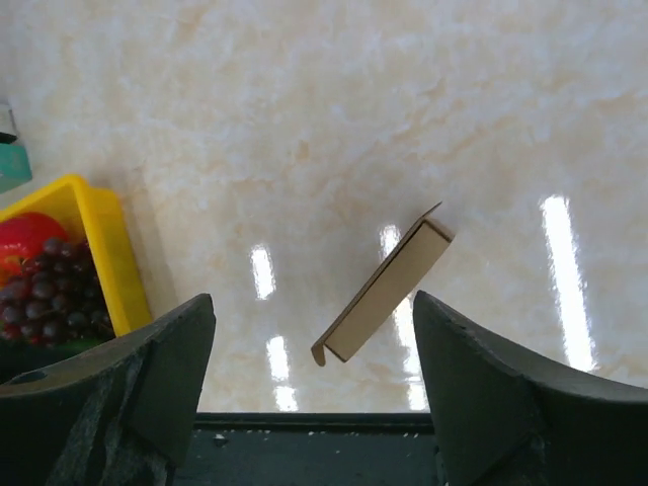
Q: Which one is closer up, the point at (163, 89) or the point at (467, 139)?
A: the point at (467, 139)
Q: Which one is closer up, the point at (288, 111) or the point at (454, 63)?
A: the point at (454, 63)
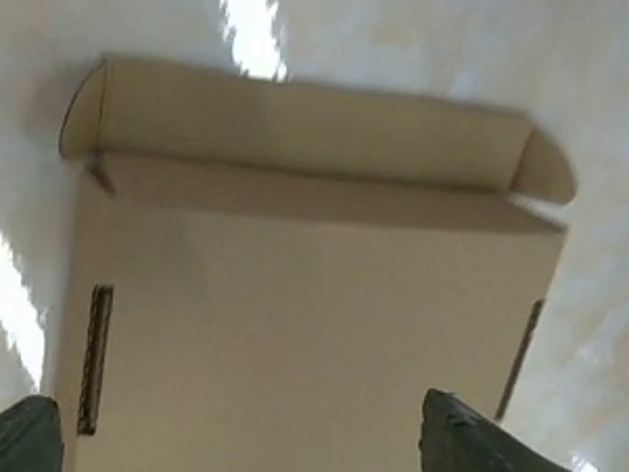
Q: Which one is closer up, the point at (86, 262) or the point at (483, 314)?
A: the point at (86, 262)
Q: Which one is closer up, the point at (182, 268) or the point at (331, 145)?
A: the point at (182, 268)
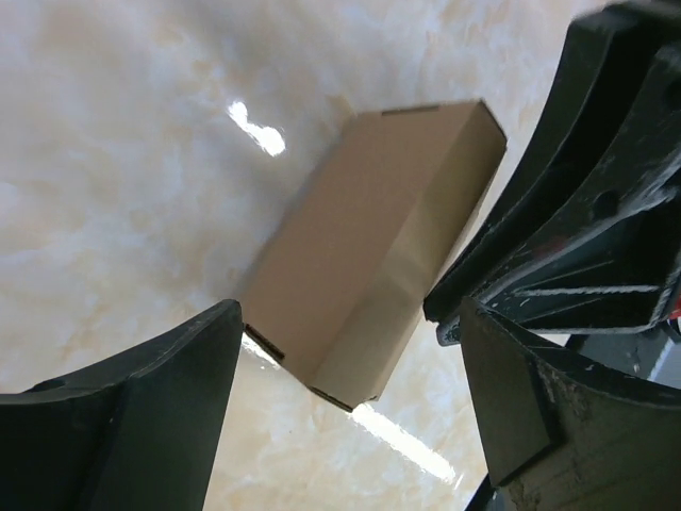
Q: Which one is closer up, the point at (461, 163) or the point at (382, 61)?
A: the point at (461, 163)
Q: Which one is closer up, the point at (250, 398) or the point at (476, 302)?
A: the point at (476, 302)
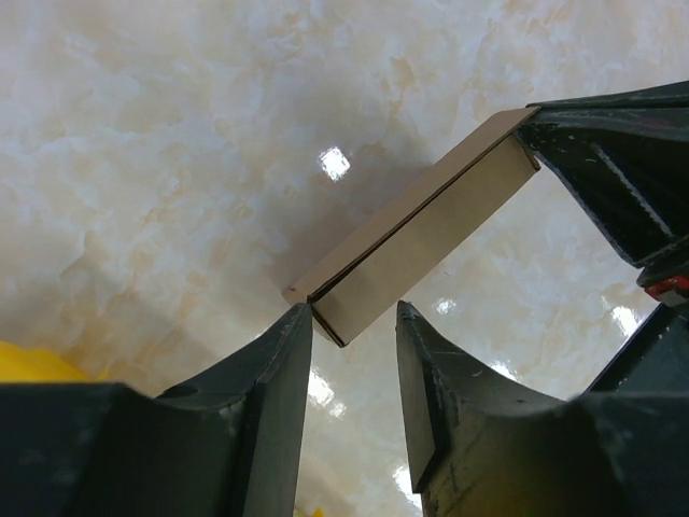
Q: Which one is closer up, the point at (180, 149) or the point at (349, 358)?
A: the point at (180, 149)
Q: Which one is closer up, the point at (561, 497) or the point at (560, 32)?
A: the point at (561, 497)
